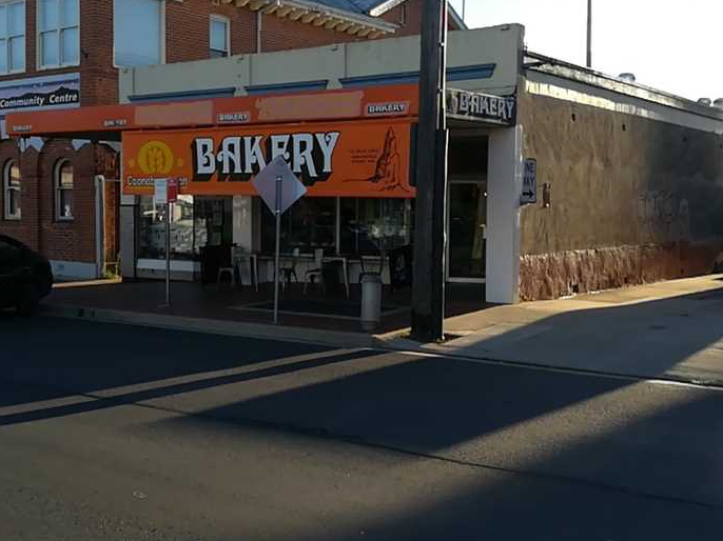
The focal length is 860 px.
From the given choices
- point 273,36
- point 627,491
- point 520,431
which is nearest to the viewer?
point 627,491

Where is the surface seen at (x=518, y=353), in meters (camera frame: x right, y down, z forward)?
(2.07, 1.09, 11.54)

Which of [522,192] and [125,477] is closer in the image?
[125,477]

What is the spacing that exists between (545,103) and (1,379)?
11.4 m

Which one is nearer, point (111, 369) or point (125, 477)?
point (125, 477)

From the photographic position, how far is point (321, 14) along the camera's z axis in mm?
27552

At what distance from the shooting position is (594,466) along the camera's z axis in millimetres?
6494

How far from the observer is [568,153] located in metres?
17.8

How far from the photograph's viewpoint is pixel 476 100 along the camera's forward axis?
46.2 ft

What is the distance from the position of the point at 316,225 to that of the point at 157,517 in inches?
572

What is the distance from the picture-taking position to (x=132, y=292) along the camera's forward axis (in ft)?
60.7

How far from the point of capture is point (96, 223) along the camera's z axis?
2215cm

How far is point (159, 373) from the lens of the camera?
32.5 ft

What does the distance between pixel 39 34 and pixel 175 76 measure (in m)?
5.29

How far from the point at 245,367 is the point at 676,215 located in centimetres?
1637

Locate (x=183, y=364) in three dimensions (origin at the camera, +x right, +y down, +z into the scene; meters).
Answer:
(-2.16, 1.15, 10.49)

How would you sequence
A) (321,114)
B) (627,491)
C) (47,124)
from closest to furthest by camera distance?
(627,491)
(321,114)
(47,124)

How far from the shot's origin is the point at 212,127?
16.4m

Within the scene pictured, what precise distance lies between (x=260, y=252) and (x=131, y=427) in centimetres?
1294

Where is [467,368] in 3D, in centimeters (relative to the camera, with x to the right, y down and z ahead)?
(128, 119, 1054)

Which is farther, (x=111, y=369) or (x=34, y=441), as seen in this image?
(x=111, y=369)

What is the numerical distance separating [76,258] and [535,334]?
14.1 metres

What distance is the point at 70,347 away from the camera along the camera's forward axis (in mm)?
11754
